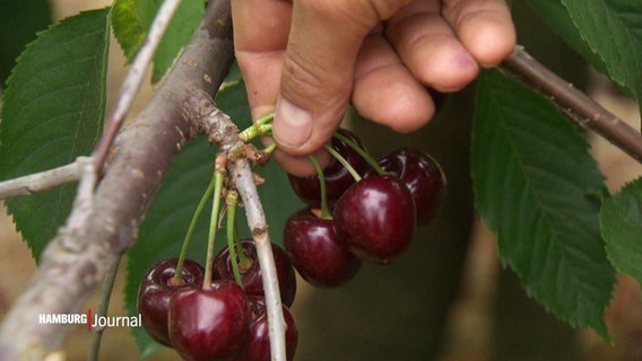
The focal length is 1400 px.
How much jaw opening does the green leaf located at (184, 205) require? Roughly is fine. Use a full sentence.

The width across the green leaf located at (184, 205) works out to 52 mm.

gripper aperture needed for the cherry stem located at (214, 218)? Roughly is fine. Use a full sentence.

The breadth of the cherry stem located at (214, 218) is about 2 mm.

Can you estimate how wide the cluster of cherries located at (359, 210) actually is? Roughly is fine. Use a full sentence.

The cluster of cherries located at (359, 210) is roughly 55 mm across.

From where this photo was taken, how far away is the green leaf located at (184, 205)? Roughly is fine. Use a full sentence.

The estimated depth of the green leaf located at (184, 205) from the camera is 542 mm.

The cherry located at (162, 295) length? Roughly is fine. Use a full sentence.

The estimated length of the cherry located at (162, 295) is 24 mm.

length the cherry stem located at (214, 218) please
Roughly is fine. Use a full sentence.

The real-world length of the cherry stem located at (214, 218) comes to approximately 40 mm.

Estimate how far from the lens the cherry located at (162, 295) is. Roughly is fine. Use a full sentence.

The cherry located at (162, 295) lies at roughly 419 mm from the camera.

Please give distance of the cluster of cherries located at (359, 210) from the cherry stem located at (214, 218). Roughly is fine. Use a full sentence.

The straight-line distance between the cluster of cherries located at (359, 210) and the cherry stem located at (214, 218) is 49 mm.

